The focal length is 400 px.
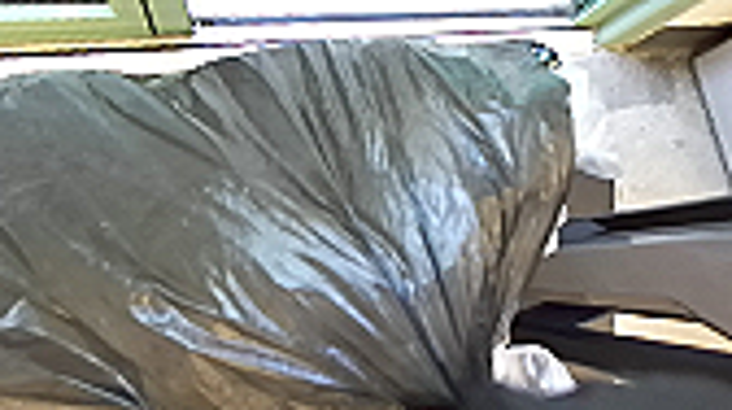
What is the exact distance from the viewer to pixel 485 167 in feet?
0.46

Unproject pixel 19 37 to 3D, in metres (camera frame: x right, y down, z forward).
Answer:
(-0.610, -0.297, 0.694)

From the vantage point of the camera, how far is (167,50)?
766 millimetres

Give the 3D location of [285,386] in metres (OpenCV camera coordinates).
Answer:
(-0.025, 0.056, 0.123)

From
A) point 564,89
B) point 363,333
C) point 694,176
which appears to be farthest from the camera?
point 694,176

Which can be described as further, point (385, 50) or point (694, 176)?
point (694, 176)

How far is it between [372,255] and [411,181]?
2.9 cm

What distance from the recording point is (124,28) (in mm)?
719

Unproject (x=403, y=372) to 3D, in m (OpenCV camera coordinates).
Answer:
(0.011, 0.051, 0.121)

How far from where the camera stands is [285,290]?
0.403 ft

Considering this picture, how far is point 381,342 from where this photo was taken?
0.396 ft

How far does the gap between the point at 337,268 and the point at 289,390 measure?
0.04 meters

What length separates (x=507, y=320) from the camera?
141 millimetres

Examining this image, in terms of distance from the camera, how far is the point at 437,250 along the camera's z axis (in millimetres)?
127

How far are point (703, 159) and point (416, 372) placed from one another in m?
1.26

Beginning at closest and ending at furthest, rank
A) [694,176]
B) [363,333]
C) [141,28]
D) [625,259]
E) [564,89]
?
[363,333] < [564,89] < [625,259] < [141,28] < [694,176]

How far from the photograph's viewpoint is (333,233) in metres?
0.13

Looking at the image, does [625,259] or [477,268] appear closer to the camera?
[477,268]

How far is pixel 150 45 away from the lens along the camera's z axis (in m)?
0.76

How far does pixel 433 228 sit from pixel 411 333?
0.111 feet

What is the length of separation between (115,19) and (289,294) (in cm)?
79.5

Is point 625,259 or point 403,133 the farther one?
point 625,259

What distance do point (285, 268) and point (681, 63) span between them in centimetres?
131.5
